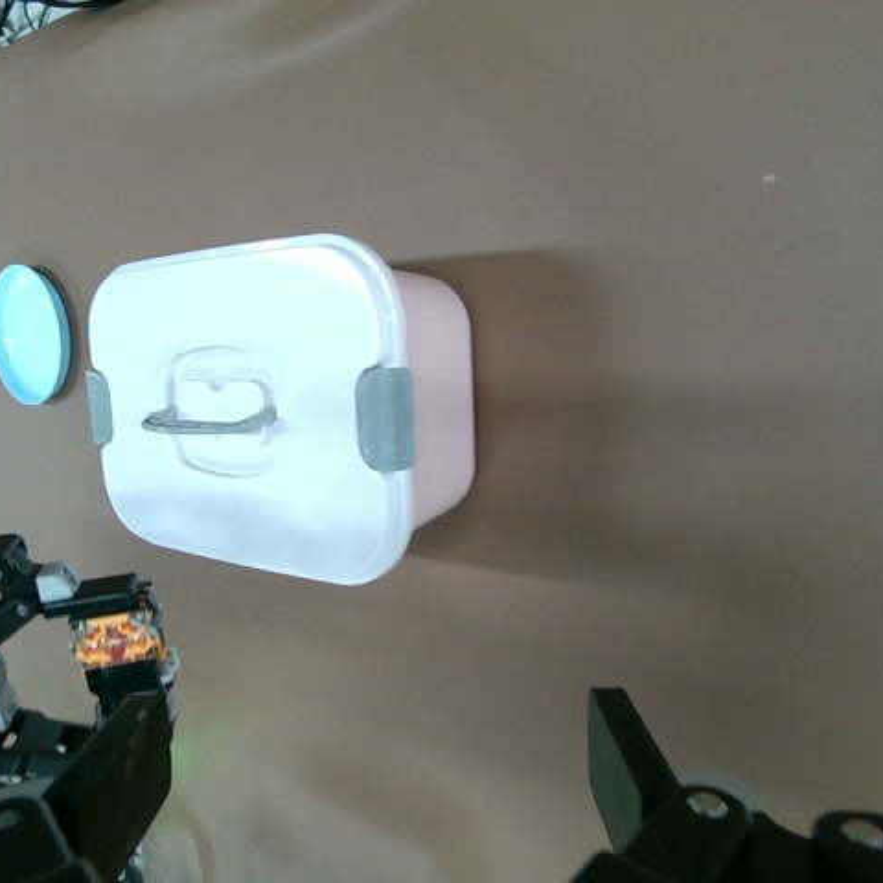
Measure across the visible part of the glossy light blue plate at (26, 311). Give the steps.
Actual size ≈ 18.0 cm
Edge pixels: (29, 267), (29, 403)
Apparent size = 403 − 267 = 136 px
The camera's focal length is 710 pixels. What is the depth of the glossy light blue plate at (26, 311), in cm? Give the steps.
Distance = focal length × actual size / apparent size = 710 × 18.0 / 136 = 94.0 cm
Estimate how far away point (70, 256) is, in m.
0.885
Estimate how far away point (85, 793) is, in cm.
11.3
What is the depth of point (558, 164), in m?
0.522
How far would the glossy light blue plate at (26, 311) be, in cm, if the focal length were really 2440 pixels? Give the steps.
Distance = focal length × actual size / apparent size = 2440 × 18.0 / 136 = 322.9 cm
